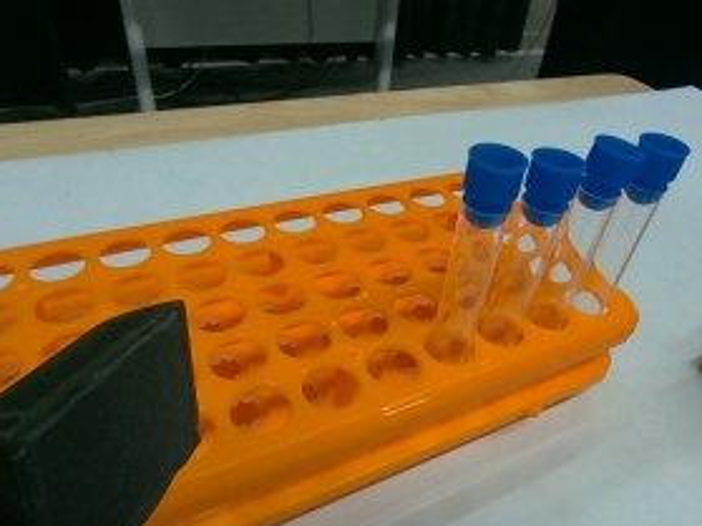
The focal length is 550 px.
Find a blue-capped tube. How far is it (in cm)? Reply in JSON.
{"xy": [496, 162], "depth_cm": 14.8}
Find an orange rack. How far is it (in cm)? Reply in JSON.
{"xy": [305, 278], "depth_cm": 20.9}
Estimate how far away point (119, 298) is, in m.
0.192
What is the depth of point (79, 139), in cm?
39.1
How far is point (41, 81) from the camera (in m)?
1.402
